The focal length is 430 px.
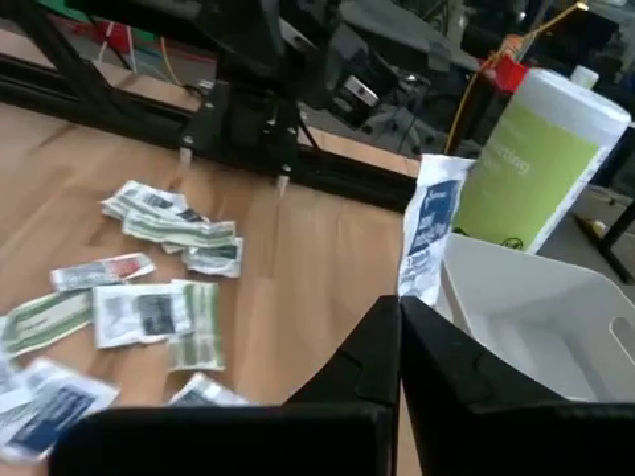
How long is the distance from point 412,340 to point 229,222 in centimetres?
34.4

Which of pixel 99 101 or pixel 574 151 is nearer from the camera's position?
pixel 574 151

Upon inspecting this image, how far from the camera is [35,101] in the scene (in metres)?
0.468

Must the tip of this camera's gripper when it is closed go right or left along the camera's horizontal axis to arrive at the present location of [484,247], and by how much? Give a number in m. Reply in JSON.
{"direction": "right", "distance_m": 0.124}

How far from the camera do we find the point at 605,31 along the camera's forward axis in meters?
3.164

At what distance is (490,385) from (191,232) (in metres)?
0.350

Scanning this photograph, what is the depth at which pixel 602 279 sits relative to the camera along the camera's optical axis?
37.7 centimetres

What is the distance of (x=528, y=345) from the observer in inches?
15.52

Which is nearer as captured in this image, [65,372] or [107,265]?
[65,372]

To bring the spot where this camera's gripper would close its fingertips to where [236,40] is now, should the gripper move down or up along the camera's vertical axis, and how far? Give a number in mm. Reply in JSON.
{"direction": "up", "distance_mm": 145}

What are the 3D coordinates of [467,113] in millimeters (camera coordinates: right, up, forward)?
(860, 715, 2384)

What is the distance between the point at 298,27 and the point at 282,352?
239mm

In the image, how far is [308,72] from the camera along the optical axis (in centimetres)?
32.7

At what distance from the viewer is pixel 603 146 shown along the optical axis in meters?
0.368

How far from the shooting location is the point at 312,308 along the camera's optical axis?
36.0 cm

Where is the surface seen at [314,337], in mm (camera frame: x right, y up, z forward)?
(-2, -78, 336)

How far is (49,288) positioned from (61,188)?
12.2 centimetres

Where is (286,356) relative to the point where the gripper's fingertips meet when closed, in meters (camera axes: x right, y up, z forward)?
(-0.043, -0.067, 0.206)

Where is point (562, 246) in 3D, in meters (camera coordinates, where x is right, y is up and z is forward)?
(1.648, -0.058, 2.730)

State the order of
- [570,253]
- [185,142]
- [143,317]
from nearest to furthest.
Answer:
[143,317]
[185,142]
[570,253]

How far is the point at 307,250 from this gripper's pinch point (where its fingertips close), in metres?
0.315

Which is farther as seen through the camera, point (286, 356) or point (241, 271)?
point (241, 271)

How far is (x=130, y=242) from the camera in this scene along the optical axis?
36.1cm

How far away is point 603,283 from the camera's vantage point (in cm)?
37.7

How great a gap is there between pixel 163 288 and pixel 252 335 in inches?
2.93

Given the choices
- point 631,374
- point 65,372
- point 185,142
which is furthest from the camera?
point 185,142

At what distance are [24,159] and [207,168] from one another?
16.0 centimetres
